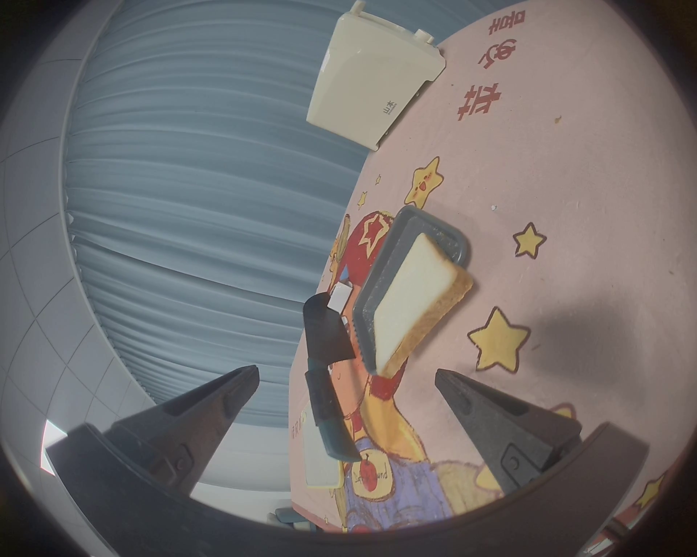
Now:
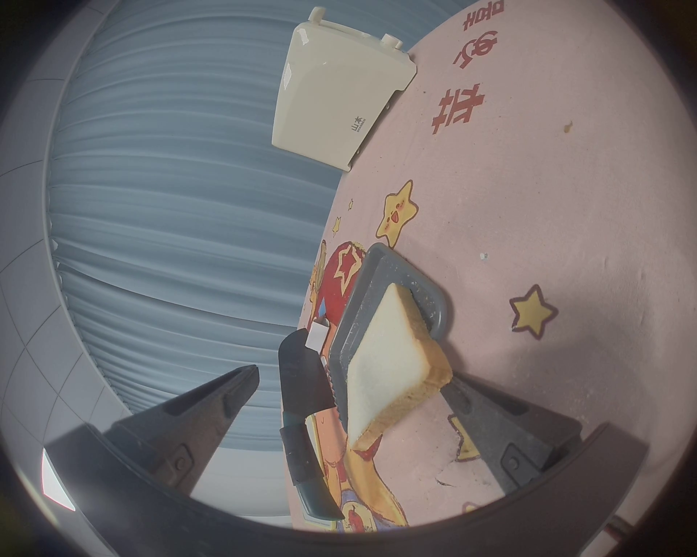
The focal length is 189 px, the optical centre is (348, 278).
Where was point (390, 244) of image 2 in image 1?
[418, 207]
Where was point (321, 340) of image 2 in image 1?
[343, 301]
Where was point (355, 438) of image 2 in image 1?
[385, 360]
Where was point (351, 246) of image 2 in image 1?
[378, 214]
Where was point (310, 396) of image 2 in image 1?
[331, 348]
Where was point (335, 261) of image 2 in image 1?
[360, 230]
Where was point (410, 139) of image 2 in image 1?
[438, 123]
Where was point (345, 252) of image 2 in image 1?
[372, 221]
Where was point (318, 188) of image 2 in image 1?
[336, 167]
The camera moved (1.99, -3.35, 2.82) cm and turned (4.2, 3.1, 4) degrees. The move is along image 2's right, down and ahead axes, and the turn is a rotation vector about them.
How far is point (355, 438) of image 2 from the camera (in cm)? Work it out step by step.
Match in image 1: (385, 360)
Lens distortion: too large to triangulate
Estimated depth: about 9.5 cm
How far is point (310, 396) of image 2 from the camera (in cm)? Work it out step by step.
Match in image 1: (331, 348)
Lens distortion: too large to triangulate
Estimated depth: about 20.6 cm
